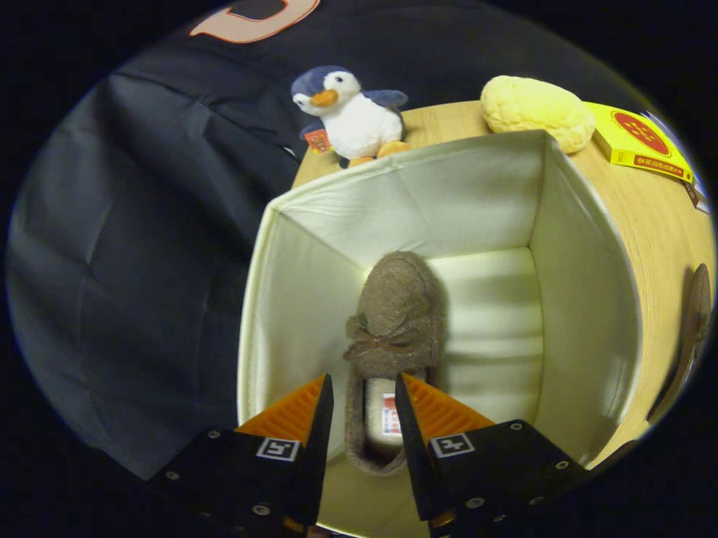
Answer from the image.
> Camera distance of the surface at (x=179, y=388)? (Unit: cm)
About 43.8 cm
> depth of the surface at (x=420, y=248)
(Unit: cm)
About 23.0 cm
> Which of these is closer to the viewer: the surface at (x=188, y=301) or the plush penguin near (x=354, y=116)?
The plush penguin near (x=354, y=116)
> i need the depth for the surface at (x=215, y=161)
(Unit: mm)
About 566 mm
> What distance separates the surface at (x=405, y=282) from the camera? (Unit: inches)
About 8.1 in
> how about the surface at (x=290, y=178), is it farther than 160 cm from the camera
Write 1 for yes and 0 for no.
0
